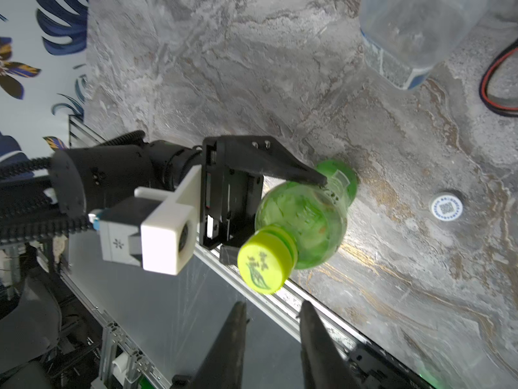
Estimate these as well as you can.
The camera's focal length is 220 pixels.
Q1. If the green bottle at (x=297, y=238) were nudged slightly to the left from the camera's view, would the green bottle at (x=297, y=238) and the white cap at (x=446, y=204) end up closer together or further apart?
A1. further apart

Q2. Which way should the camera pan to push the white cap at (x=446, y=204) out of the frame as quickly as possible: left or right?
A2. left

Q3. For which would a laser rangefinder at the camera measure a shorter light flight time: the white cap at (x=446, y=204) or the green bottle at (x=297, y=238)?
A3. the green bottle

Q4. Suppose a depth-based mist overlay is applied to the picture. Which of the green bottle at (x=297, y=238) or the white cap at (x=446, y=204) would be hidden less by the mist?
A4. the green bottle

